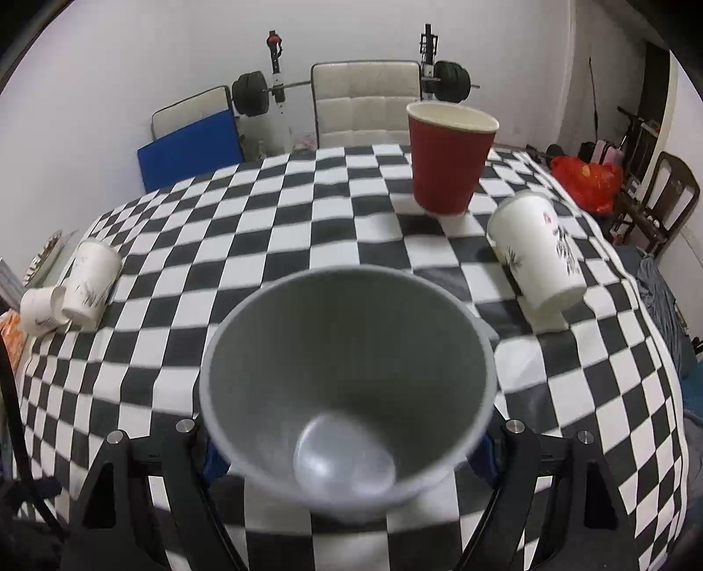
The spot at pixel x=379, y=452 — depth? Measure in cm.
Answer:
13.2 centimeters
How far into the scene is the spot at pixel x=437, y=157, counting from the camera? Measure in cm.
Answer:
22.0 centimeters
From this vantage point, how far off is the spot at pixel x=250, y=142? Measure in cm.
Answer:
182.3 centimeters
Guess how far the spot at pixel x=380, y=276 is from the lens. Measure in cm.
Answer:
11.1 centimeters
